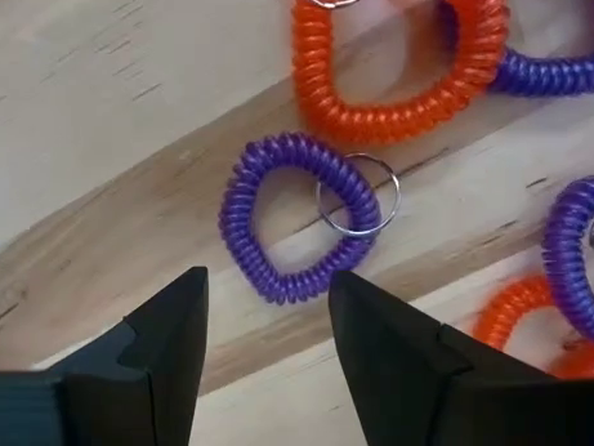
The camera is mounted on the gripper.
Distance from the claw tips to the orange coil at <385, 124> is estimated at 2.1 in.
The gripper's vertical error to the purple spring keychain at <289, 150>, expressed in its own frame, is 1.3 in up.
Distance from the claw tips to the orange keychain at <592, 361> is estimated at 4.9 in.
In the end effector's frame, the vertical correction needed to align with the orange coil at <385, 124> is 1.6 in up.
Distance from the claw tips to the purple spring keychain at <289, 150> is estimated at 1.5 in.
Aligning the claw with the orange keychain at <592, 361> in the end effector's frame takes 4.5 in right and 1.7 in down.
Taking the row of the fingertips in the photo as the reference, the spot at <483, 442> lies below it.
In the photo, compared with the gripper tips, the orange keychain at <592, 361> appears lower.
